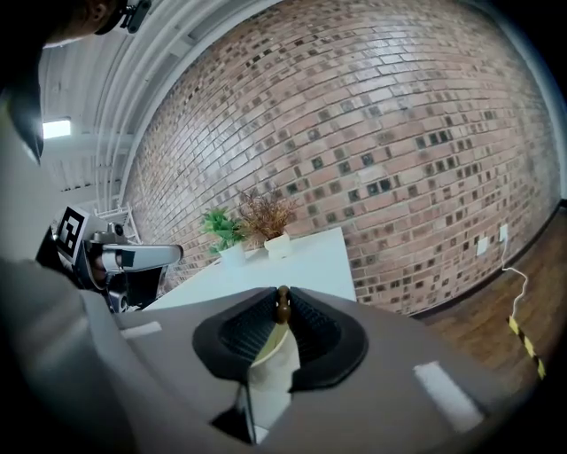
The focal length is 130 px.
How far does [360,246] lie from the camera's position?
544 millimetres

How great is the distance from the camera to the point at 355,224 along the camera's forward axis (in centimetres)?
52.9

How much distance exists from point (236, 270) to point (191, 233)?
2.213 ft

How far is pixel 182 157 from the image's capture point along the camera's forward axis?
2.485 ft

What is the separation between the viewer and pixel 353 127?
42.7cm

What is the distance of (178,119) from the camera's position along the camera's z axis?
0.692 meters

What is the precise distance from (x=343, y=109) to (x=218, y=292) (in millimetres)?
819

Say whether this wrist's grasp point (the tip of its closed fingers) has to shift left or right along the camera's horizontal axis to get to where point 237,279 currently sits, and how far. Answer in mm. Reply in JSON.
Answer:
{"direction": "left", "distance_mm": 155}

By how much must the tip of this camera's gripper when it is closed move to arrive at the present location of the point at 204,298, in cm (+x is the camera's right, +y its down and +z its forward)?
(-25.7, 18.9, 26.1)

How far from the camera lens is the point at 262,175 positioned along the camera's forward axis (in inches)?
23.92

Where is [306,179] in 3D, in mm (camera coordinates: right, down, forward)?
(93, -190, 549)

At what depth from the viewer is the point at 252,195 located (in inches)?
25.73

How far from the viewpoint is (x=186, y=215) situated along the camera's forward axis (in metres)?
0.887

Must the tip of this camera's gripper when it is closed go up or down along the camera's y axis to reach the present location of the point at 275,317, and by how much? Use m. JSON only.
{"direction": "down", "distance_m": 0.021}

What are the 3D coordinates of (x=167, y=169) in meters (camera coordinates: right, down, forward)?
(-0.963, -0.449, 0.850)

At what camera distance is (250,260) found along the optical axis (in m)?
0.581

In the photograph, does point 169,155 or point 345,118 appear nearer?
point 345,118

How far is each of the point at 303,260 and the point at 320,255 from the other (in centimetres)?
5.3

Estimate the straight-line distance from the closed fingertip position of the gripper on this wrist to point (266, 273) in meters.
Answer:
0.320

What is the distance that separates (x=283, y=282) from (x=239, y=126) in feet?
2.392

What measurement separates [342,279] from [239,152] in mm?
692

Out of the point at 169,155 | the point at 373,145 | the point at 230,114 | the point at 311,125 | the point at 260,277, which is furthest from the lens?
the point at 169,155

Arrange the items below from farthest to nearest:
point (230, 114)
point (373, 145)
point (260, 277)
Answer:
point (230, 114)
point (373, 145)
point (260, 277)

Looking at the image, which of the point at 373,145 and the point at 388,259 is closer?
the point at 373,145

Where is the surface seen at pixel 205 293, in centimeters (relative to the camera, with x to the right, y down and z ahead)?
(-27.3, 24.1, 39.5)

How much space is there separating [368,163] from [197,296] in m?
0.809

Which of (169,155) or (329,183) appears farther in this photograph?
(169,155)
